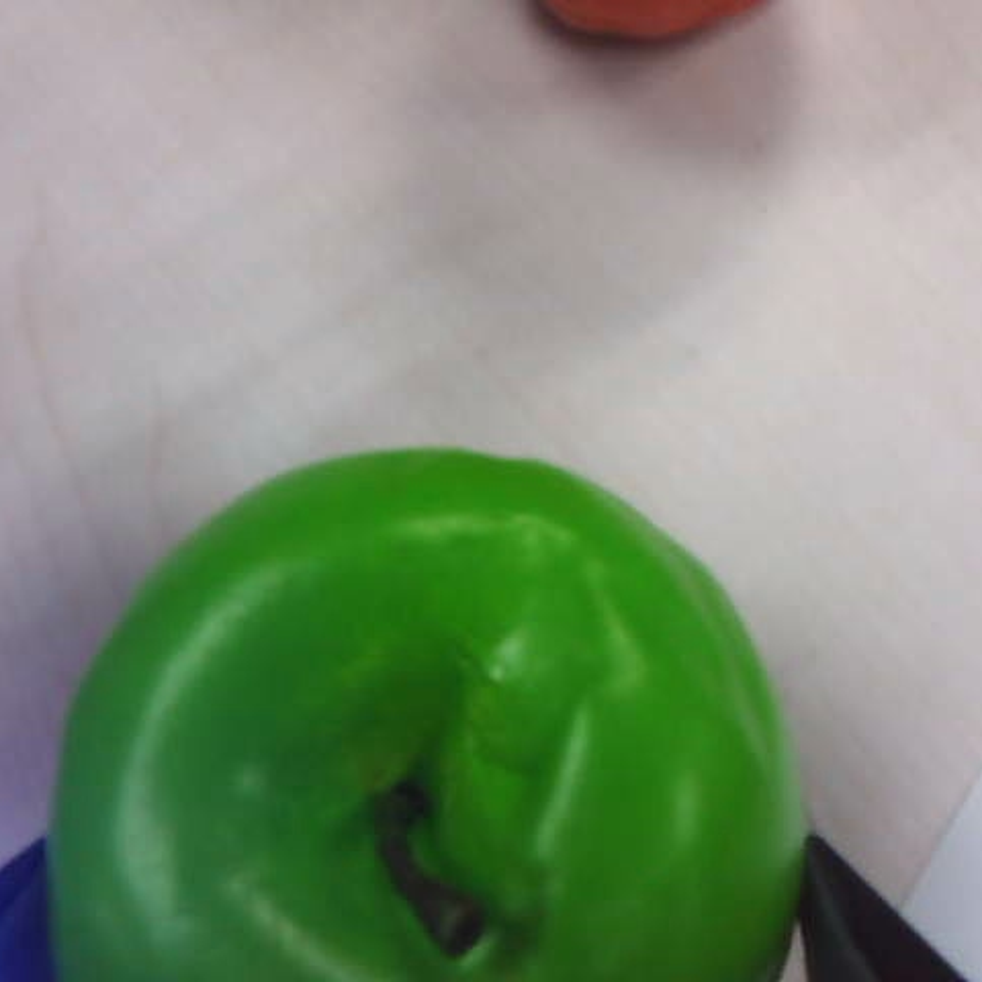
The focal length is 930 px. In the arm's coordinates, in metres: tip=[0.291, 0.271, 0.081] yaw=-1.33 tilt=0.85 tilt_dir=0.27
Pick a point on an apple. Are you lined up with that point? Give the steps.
Apple: pixel (424, 719)
Going straight down, the gripper lands at: (430, 850)
Gap right in the image ≈ 0.001 m
Gap up in the image ≈ 0.012 m
Image right, in the arm's axes = (cos(yaw), sin(yaw)) = (cos(-1.33), sin(-1.33)) = (0.238, -0.971)
Image up, in the arm's axes = (-sin(yaw), cos(yaw)) = (0.971, 0.238)
Move = gap right × image right + gap up × image up = 0.001 × (0.238, -0.971) + 0.012 × (0.971, 0.238) = (0.012, 0.002) m
Target = tip + move = (0.291, 0.271) + (0.012, 0.002) = (0.303, 0.273) m
Distance to move = √(0.012² + 0.002²) = 0.012 m
Lined up (within 0.02 m)? 0.012 < 0.02, so yes
